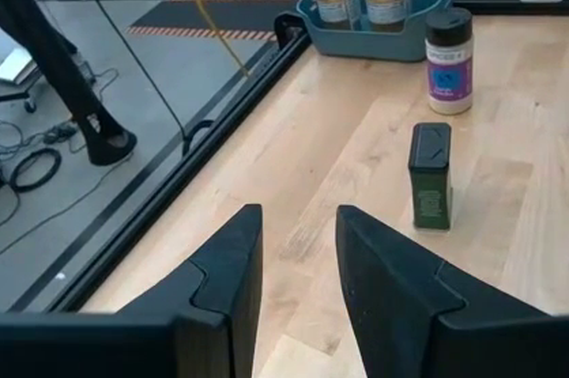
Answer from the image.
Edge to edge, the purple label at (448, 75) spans 43 mm.
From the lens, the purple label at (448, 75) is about 466 mm away.
